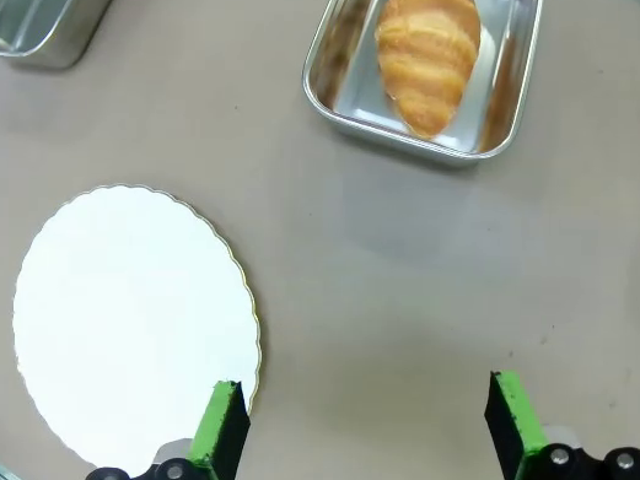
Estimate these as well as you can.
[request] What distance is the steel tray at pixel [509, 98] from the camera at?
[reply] 25.5 cm
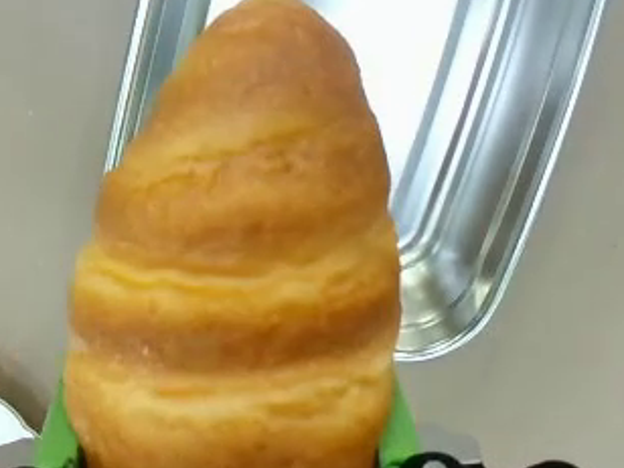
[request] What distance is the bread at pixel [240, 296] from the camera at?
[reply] 10.4 cm
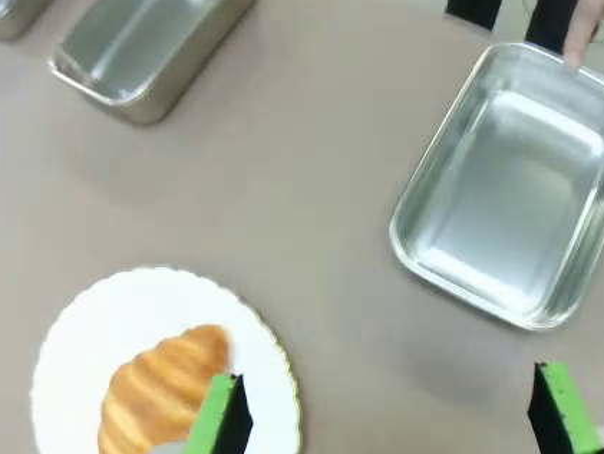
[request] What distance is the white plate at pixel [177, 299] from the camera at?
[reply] 37.2 cm
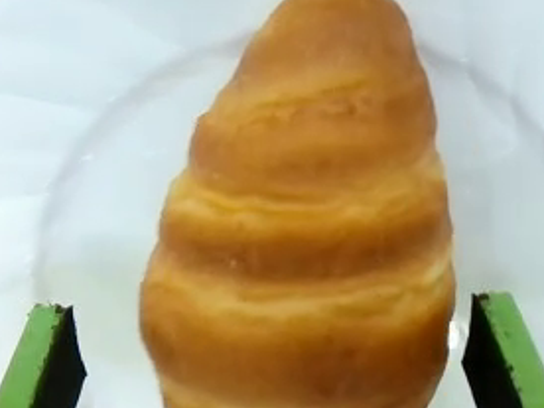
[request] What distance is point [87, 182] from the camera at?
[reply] 16.9 cm
